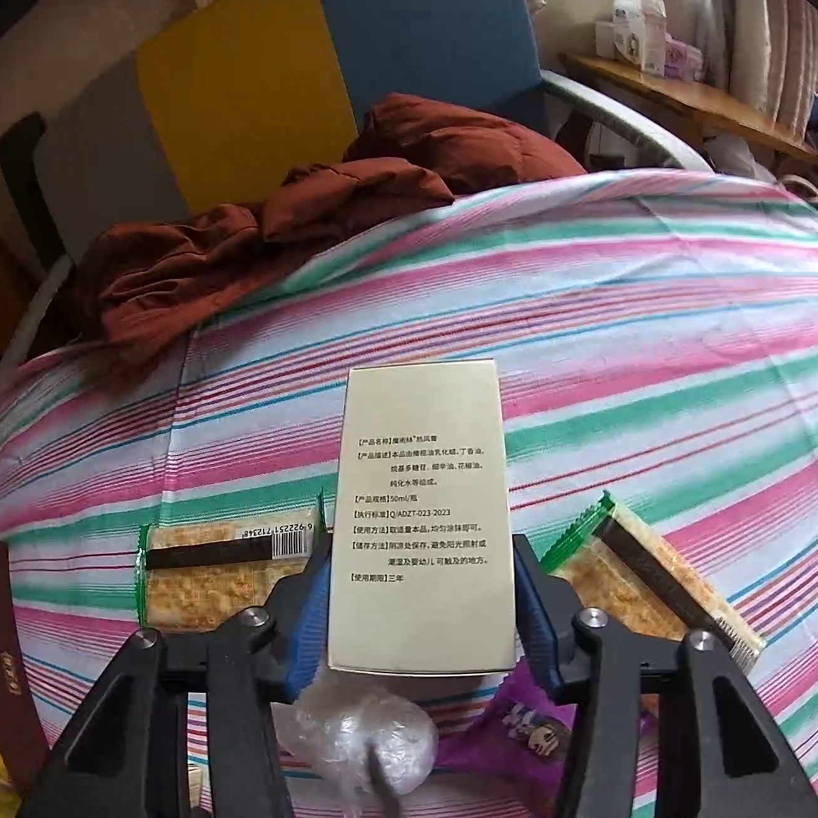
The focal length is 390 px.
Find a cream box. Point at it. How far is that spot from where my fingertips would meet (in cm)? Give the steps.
Where the fingertips would meet: at (425, 545), depth: about 12.9 cm
Cream box: at (422, 523), depth: about 10.6 cm
Ahead = object depth - fingertip depth = 10.6 - 12.9 = -2.3 cm
Right of the fingertips: about -0.1 cm
Down from the fingertips: about -1.3 cm
Distance = sqrt(ahead^2 + right^2 + down^2) = sqrt((-2.3)^2 + (-0.1)^2 + (-1.3)^2) = 2.6 cm
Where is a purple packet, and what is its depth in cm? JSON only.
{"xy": [526, 737], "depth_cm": 9.1}
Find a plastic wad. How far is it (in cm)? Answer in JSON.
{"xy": [406, 740], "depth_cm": 9.0}
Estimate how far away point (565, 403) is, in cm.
17.0
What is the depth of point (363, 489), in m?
0.112
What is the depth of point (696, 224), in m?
0.216
